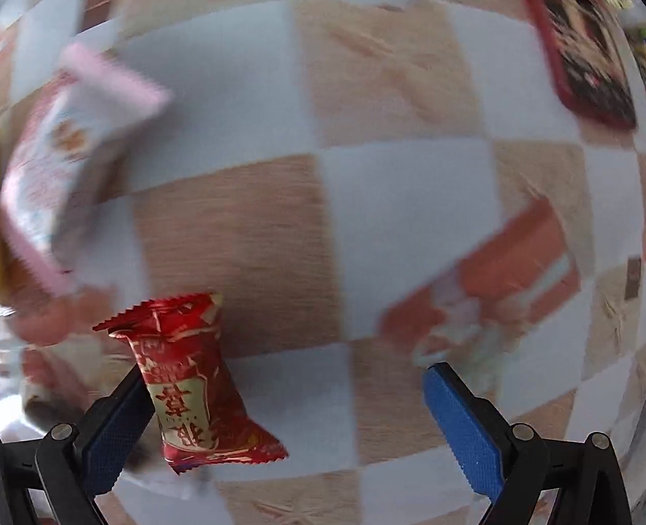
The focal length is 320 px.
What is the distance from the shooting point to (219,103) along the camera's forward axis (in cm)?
10.7

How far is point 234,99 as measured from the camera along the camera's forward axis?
0.352ft

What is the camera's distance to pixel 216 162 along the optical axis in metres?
0.109

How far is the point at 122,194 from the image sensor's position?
106 millimetres

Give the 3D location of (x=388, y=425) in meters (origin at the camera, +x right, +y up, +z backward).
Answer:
(0.032, -0.075, -0.131)

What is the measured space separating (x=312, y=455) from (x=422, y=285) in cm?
9.2

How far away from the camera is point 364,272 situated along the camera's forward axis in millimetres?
121

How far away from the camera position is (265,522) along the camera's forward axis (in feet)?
0.435

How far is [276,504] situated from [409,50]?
0.229 meters

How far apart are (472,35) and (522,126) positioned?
0.168ft

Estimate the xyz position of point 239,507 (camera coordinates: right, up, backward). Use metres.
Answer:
(-0.041, -0.132, -0.129)

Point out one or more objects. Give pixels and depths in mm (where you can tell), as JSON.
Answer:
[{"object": "red sachet", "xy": [192, 385]}, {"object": "table", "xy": [393, 210], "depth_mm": 119}]

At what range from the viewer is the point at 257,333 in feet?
0.390

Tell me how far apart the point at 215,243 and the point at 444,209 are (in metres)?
0.091

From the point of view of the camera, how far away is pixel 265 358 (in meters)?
0.120
